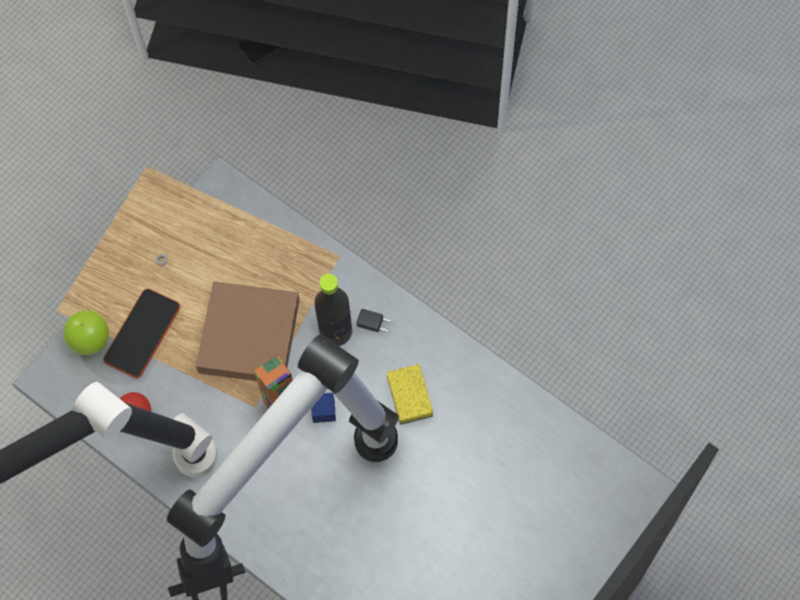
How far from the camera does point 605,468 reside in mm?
2810

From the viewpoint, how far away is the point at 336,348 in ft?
7.327

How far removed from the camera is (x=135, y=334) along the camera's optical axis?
2905mm

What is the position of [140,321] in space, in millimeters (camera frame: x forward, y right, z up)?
(2914, -466, -39)

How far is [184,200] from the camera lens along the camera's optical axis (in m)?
3.010

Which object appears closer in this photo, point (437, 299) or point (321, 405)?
point (321, 405)

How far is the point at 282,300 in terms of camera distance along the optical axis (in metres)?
2.892

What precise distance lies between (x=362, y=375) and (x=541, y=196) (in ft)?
3.622

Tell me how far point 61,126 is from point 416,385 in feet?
4.876

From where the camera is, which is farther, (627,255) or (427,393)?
(627,255)

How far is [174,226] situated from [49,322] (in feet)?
2.828

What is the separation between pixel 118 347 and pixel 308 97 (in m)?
1.227

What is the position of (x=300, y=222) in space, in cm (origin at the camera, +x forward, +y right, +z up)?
(299.1, -18.3, 14.3)

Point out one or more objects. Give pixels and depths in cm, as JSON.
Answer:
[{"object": "box", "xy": [246, 329], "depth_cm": 287.3}, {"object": "sponge", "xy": [409, 394], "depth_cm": 283.7}]

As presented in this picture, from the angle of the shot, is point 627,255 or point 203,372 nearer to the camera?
point 203,372

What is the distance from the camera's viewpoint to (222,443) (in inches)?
111.68

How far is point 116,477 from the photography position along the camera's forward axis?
141.64 inches

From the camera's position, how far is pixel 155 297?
115.38 inches
